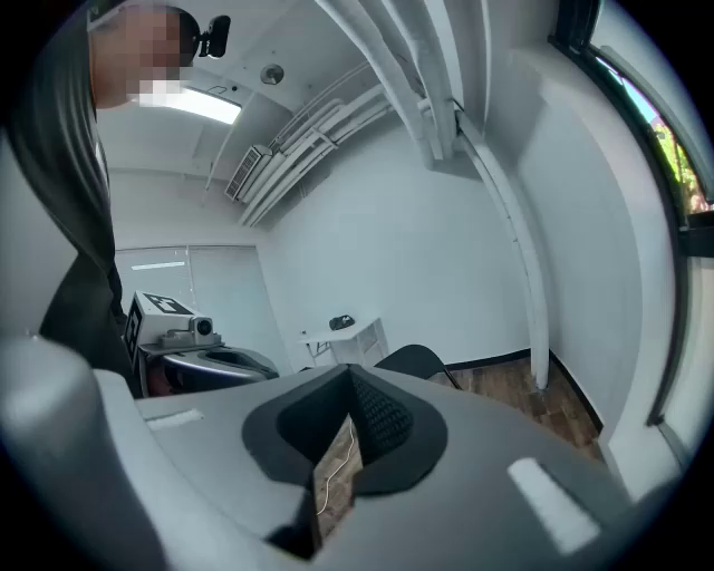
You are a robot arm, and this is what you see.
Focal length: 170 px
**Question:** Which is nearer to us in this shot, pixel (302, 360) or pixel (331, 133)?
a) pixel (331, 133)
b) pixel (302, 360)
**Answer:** a)

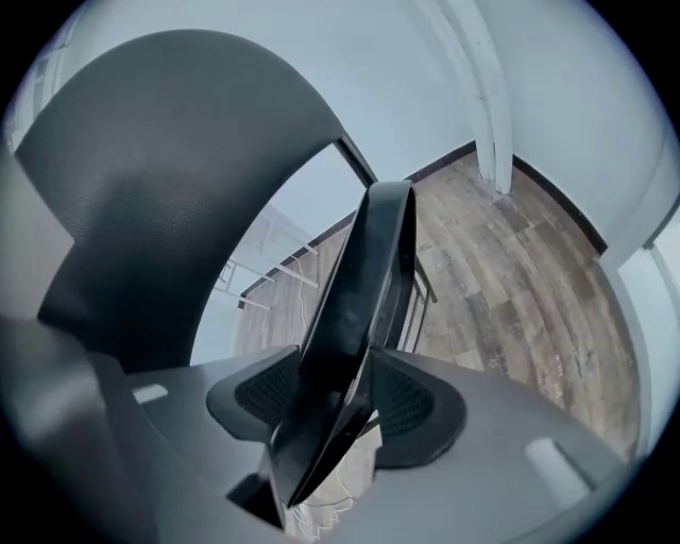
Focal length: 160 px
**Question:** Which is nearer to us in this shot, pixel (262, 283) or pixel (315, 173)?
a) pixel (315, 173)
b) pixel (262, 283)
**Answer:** a)

